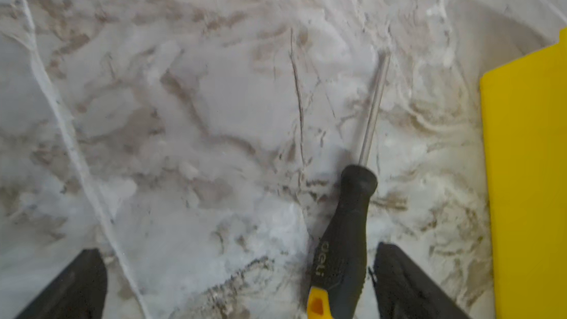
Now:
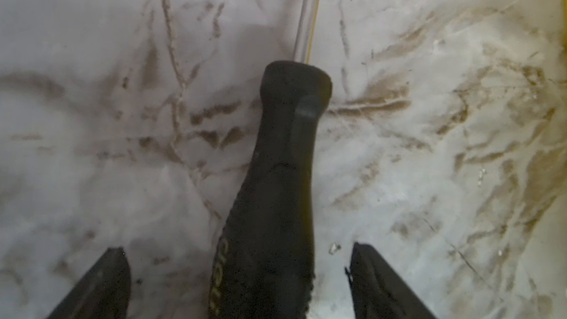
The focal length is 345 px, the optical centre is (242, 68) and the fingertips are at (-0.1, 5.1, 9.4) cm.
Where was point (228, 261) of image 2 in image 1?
[330, 251]
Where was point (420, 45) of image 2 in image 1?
[414, 179]
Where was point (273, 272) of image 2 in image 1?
[351, 262]
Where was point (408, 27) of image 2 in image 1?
[408, 168]
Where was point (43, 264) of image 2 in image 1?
[233, 235]
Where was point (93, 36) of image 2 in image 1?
[270, 130]
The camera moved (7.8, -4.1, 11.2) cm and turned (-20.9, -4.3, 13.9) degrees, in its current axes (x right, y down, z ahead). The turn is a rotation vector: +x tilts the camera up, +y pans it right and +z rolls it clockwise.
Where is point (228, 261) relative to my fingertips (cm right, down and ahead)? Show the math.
Match in image 1: (330, 251)
Lens distortion: small
Without the rotation = (330, 251) rotated by (20.9, 4.3, -13.9) degrees = (372, 88)
Shift in y = 88 - 261 = -173 px
Pixels from centre = 88 - 68 = 20 px
Depth = (focal length × move down - pixels from centre × move ahead) / shift = (345 × (-4.1) - 20 × 11.2) / (-173) = (-1414.5 - 224) / (-173) = -1638.5 / (-173) = 9.5 cm
Right of the camera ≈ -0.4 cm
Down from the camera ≈ 4.9 cm
From the fingertips = (right, down, depth) - fingertips = (-0.4, 4.9, 9.5) - (-0.1, 5.1, 9.4) = (-0.3, -0.2, 0.1) cm
Would the fingertips close on that exact spot? yes
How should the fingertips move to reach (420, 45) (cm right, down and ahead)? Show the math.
Match in image 1: (414, 179)
Lens distortion: small, but non-square pixels can throw off triangulation
Depth ≈ 13.0 cm
Right of the camera = (x - centre x) × depth / focal length = (420 - 242) × 13.0 / 345 = 6.7 cm
Down from the camera = (y - centre y) × depth / focal length = (45 - 68) × 13.0 / 345 = -0.9 cm
From the fingertips = (right, down, depth) - fingertips = (6.7, -0.9, 13.0) - (-0.1, 5.1, 9.4) = (6.8, -6.0, 3.6) cm
Would the fingertips close on that exact spot? no
